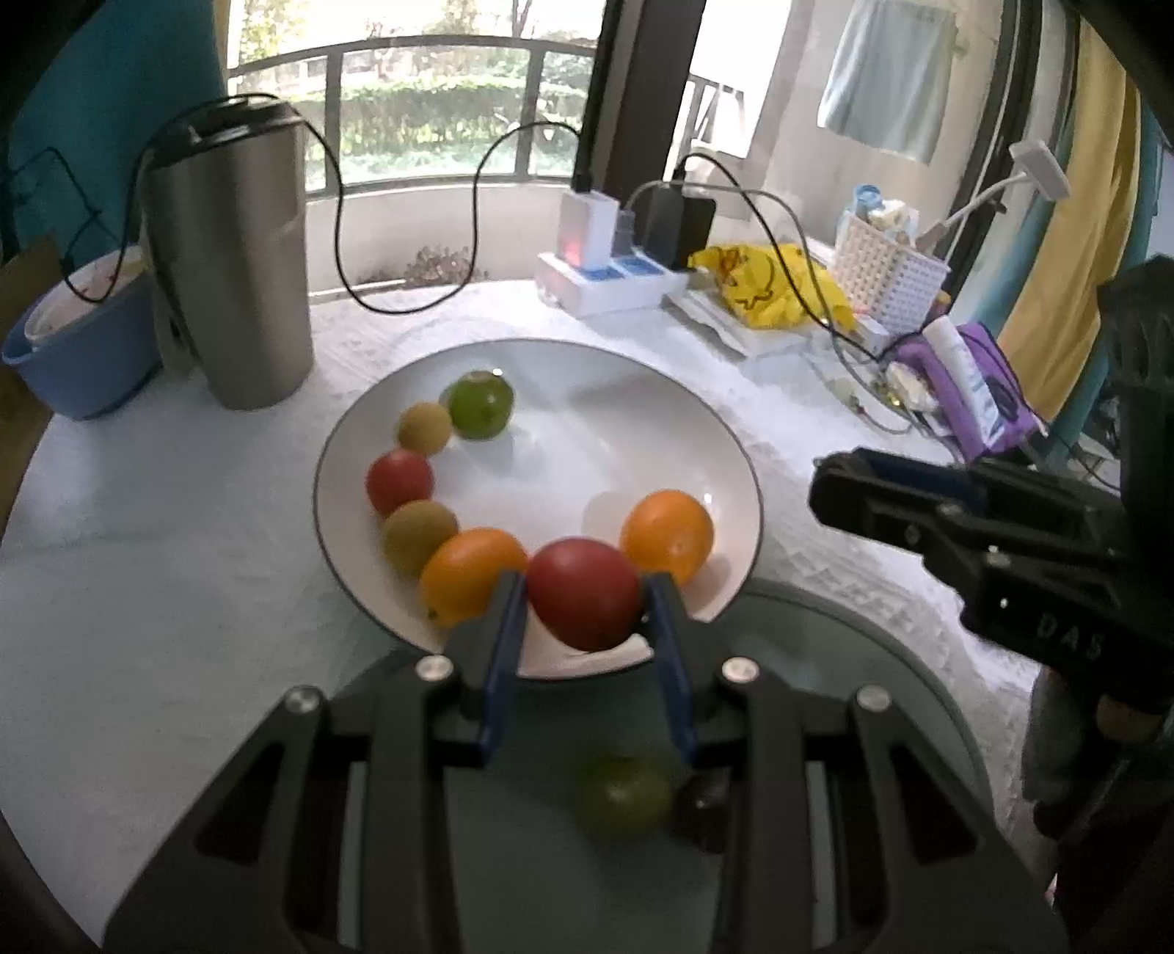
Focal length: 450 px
Which side edge, right or left, could the red fruit located at <397, 478> reach with the shorter sideways trip?
left
Measuring sideways from the red fruit located at <397, 478>, which edge of the frame, left or right, could a ruler reach in the shortest distance?
left
